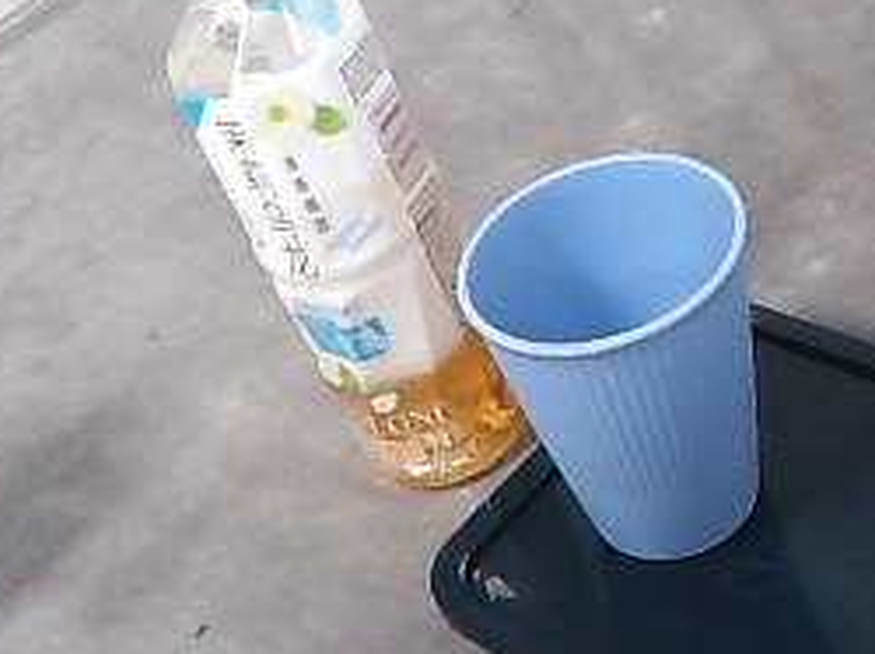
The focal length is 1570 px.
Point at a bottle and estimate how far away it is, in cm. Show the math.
Location: (285, 89)
Edge pixels: (242, 222), (417, 141)
Span in the image = sqrt((417 - 242)^2 + (222 - 141)^2) = 193 px
True span: about 5.8 cm
Distance = focal length * true span / span in the image = 1570 * 5.8 / 193 = 47.2 cm
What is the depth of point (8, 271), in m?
0.74
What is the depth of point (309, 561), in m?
0.55
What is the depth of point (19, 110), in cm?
84.5
